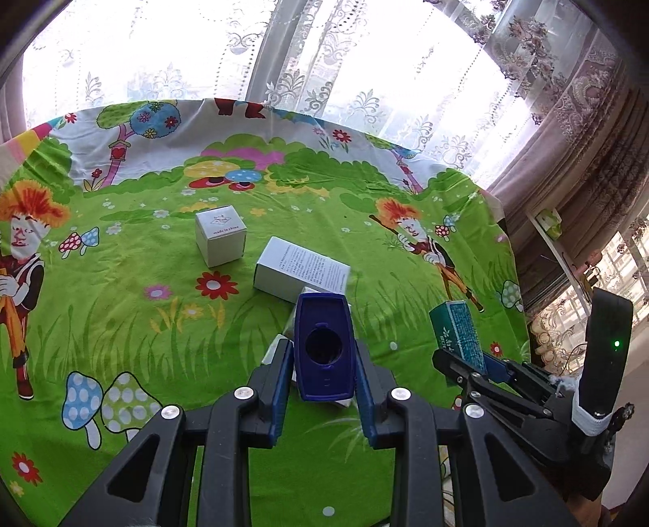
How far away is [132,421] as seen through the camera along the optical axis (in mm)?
126

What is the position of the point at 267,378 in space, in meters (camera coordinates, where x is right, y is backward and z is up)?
(-0.019, -0.086, -0.036)

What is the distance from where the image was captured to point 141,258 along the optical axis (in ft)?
0.679

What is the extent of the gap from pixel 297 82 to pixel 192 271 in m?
0.458

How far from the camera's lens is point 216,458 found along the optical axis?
47mm

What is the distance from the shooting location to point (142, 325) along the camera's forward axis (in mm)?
173

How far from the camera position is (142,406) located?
0.137m

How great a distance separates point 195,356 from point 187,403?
0.133 feet

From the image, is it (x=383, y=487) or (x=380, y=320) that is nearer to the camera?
(x=383, y=487)

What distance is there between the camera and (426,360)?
0.256 metres

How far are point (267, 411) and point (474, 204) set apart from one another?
521 mm

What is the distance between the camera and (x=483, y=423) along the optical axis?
0.185ft

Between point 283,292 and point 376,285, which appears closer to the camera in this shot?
point 283,292

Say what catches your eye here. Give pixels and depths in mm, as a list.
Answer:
- dark blue case (323, 348): 110 mm

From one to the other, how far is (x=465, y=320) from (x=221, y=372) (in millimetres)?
204

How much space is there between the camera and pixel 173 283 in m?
0.207

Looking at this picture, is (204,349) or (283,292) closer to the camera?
(204,349)

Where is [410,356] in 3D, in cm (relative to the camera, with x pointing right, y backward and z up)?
(9.8, -25.2, -8.2)
